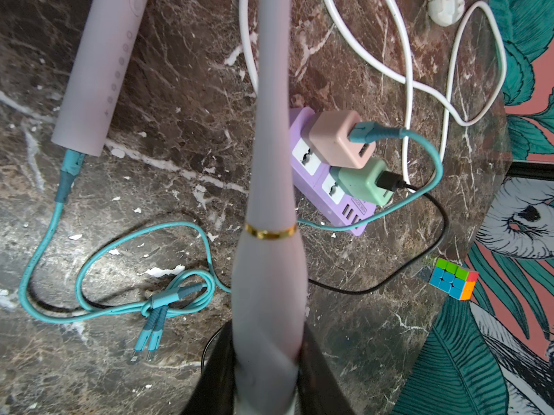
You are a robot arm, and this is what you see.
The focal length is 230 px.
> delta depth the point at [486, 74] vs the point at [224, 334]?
35.6cm.
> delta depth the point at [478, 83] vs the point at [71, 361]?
26.2cm.
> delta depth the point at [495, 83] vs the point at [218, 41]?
29.2cm.
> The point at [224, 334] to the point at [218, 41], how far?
19.0cm.
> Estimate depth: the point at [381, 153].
32.1cm.
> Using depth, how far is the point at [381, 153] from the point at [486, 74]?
31.4cm.
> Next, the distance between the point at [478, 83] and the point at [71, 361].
66.1cm.
